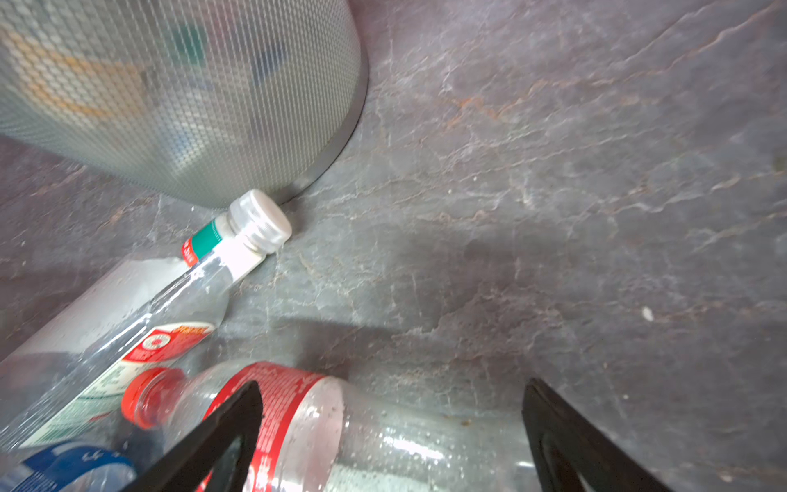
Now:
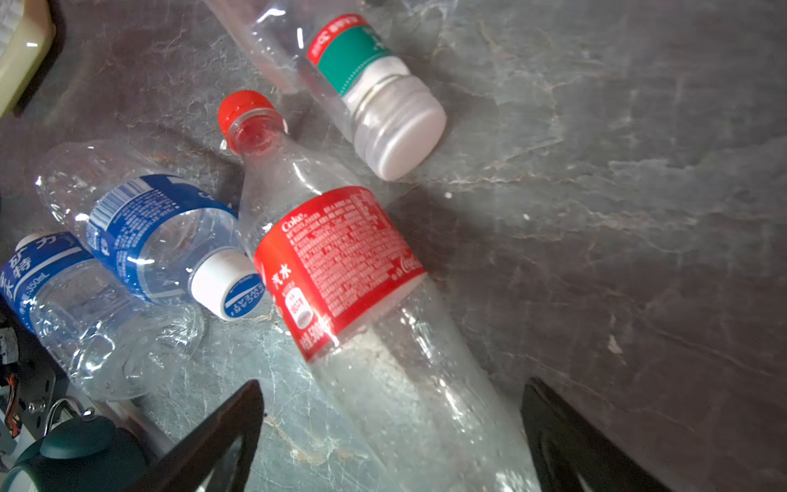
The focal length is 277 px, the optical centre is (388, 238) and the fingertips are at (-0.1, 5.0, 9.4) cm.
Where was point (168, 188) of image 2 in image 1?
[50, 465]
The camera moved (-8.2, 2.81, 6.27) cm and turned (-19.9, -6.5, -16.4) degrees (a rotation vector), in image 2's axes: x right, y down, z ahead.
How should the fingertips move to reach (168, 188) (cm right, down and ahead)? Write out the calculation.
Same point in image 1: (50, 465)
Lens distortion: small, but non-square pixels can throw off triangulation
Depth ~ 15.3 cm
Right of the camera ~ -12.2 cm
Down from the camera ~ -2.6 cm
From the fingertips = (right, down, depth) - fingertips = (-12.2, -2.6, 15.3) - (-0.1, 5.0, 9.4) = (-12.1, -7.6, 5.9) cm
Would closing now pinch that exact spot? no
